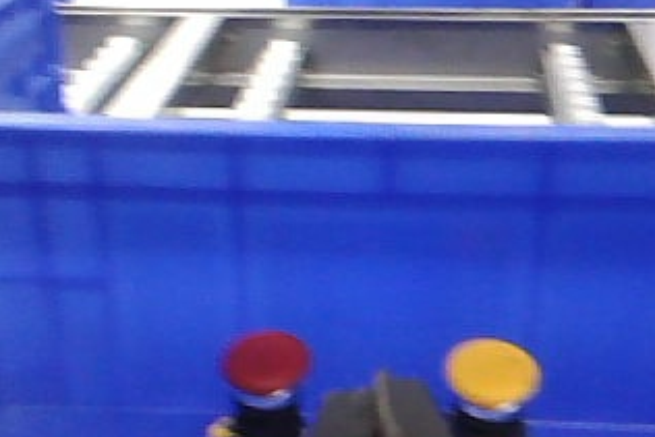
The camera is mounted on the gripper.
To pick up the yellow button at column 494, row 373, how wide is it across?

38 mm

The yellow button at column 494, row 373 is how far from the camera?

411 mm

